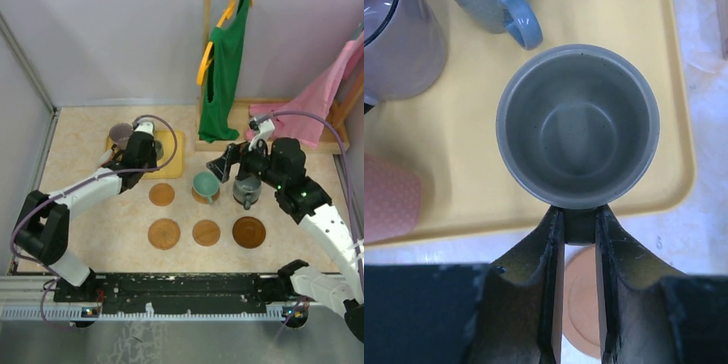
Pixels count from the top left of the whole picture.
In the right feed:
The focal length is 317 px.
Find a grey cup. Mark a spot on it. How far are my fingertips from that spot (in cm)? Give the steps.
Where the fingertips would meet: at (582, 211), depth ~ 14.9 cm
Grey cup: at (576, 125), depth ~ 15.2 cm
Ahead = object depth - fingertip depth = 15.2 - 14.9 = 0.3 cm
Right of the fingertips ~ -0.3 cm
Down from the fingertips ~ -4.1 cm
Straight-line distance = sqrt(ahead**2 + right**2 + down**2) = sqrt(0.3**2 + (-0.3)**2 + (-4.1)**2) = 4.1 cm
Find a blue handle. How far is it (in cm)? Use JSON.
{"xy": [525, 23], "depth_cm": 19.1}
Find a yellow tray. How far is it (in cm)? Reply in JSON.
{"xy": [463, 162], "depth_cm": 24.9}
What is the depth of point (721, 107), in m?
0.27
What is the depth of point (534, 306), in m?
0.05
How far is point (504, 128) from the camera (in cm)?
12.7
